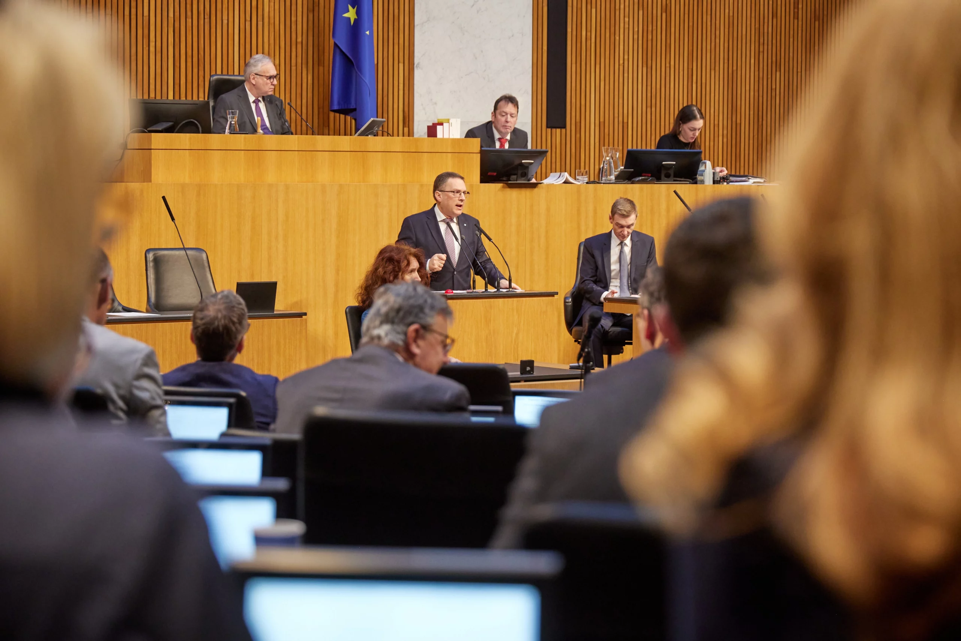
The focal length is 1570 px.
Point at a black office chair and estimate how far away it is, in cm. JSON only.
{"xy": [405, 478], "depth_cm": 427.9}
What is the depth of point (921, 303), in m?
2.774
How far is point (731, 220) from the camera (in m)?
3.767
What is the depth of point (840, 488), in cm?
278.8
